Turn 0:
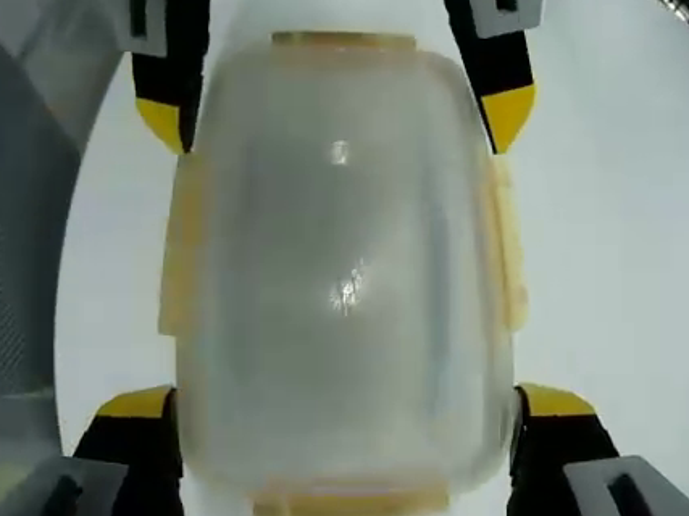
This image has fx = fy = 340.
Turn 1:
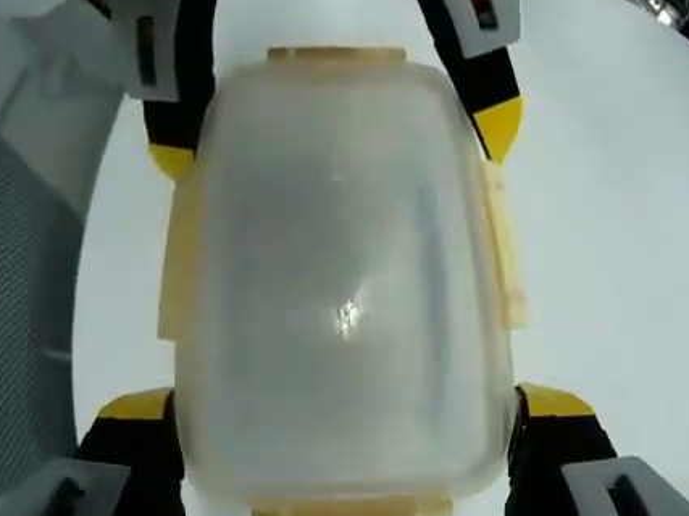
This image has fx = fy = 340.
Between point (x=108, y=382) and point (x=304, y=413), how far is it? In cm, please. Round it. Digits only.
14

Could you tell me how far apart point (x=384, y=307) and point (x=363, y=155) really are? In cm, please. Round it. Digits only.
6

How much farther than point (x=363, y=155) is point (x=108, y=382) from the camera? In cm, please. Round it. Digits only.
3

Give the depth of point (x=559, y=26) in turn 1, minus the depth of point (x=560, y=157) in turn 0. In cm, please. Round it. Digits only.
6

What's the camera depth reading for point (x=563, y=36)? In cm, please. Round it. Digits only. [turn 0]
23

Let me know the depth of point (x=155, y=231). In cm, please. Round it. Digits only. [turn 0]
17

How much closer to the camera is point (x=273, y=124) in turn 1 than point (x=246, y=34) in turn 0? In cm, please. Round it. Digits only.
8

